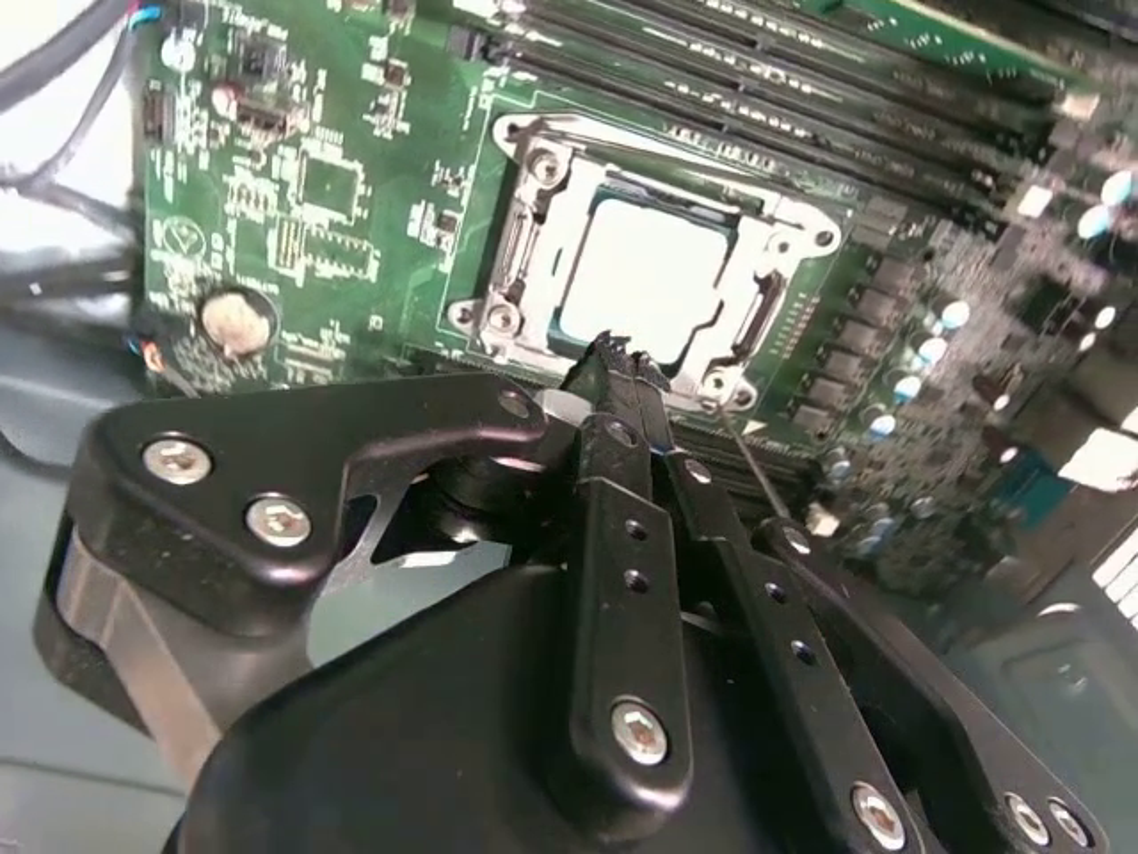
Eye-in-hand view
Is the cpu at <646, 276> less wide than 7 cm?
Yes

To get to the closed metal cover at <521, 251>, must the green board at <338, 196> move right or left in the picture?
Right

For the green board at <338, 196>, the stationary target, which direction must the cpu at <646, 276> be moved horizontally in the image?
Left

